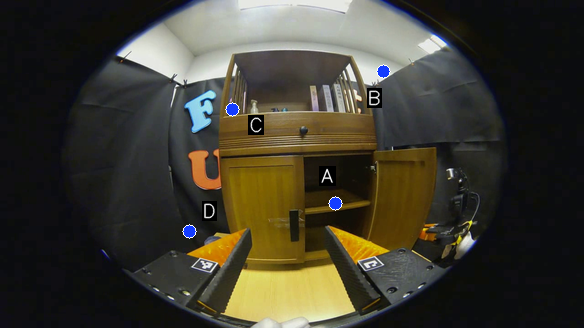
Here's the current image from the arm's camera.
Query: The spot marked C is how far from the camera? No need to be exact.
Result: 52 cm.
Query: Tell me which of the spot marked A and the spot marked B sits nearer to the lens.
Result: The spot marked A.
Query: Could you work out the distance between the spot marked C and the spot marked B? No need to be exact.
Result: 173 cm.
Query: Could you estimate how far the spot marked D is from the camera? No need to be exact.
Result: 79 cm.
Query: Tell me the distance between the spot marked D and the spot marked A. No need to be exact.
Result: 104 cm.
